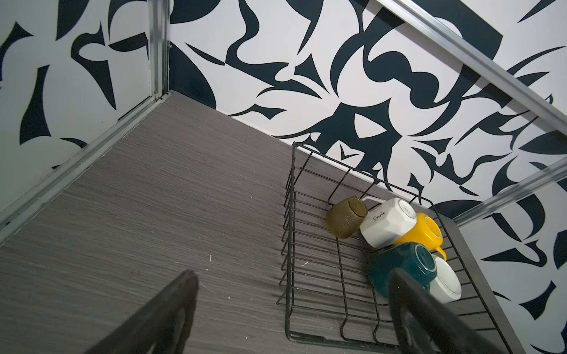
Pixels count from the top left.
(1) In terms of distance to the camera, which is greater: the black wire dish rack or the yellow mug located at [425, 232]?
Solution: yellow mug
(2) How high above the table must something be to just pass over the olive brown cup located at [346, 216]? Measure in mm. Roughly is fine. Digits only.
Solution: 103
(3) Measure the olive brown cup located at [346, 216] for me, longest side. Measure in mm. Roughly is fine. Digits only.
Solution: 98
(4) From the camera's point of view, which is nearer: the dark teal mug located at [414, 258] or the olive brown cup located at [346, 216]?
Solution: dark teal mug
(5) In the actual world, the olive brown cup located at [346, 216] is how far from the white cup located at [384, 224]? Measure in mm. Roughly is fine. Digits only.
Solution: 97
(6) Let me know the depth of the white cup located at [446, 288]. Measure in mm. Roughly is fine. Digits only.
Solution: 393
